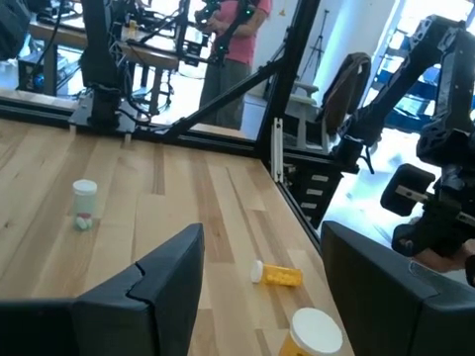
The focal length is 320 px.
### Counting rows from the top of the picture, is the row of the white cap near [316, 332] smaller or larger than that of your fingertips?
larger

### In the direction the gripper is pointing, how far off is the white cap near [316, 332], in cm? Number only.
11.9

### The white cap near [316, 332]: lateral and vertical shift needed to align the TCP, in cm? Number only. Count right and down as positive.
[6.2, 16.3]

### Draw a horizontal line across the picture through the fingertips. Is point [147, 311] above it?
no

